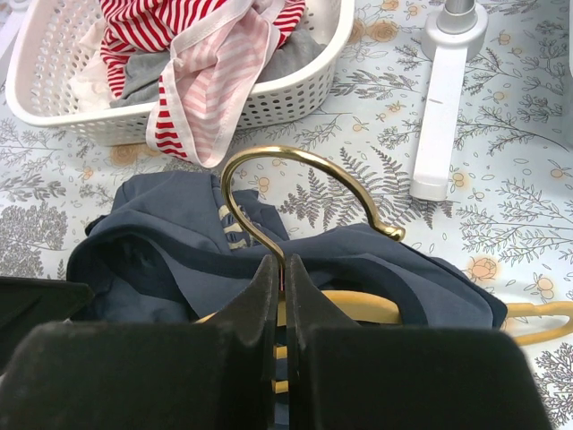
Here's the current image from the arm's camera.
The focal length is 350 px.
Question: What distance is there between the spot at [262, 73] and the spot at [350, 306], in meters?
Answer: 0.219 m.

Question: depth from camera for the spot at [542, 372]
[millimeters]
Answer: 256 mm.

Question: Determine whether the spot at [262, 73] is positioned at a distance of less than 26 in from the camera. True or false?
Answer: True.

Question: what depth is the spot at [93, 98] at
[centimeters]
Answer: 39.7 cm.

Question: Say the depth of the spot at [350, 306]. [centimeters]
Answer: 17.1 cm.

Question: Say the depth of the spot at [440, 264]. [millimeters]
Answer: 221 mm.

